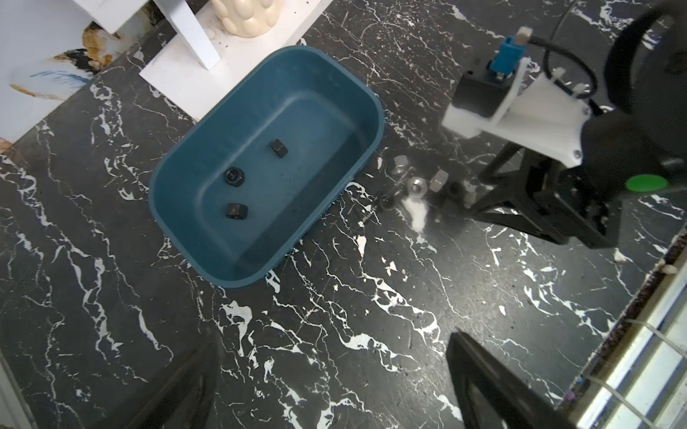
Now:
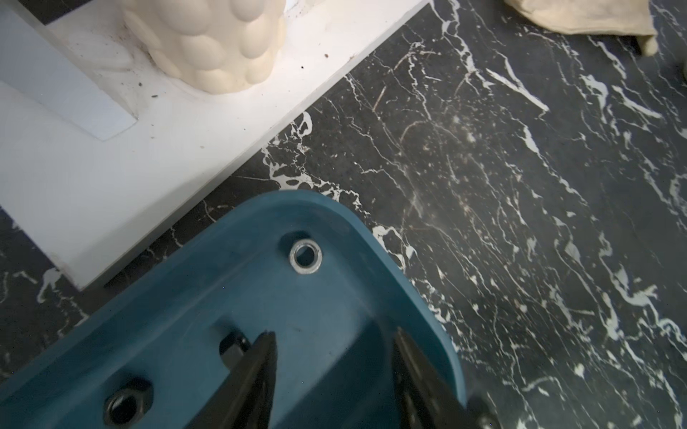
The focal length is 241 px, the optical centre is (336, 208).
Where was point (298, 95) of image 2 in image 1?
[295, 25]
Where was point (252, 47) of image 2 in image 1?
[265, 1]
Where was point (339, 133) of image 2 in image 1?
[322, 43]
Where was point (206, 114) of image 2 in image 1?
[251, 47]
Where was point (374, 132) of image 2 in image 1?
[343, 37]
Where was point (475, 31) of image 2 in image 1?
out of view
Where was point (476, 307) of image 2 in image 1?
[424, 119]
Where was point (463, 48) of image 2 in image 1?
out of view
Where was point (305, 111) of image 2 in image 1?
[301, 37]
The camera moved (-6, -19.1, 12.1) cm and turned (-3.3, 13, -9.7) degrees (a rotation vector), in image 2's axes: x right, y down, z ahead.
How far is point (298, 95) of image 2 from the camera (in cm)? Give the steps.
Same point in image 1: (295, 25)
Lens distortion: small, but non-square pixels can throw off triangulation
Depth ≈ 19.2 cm
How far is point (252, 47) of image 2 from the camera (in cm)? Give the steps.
Same point in image 1: (265, 1)
Lens distortion: small, but non-square pixels can throw off triangulation
Depth ≈ 15.0 cm
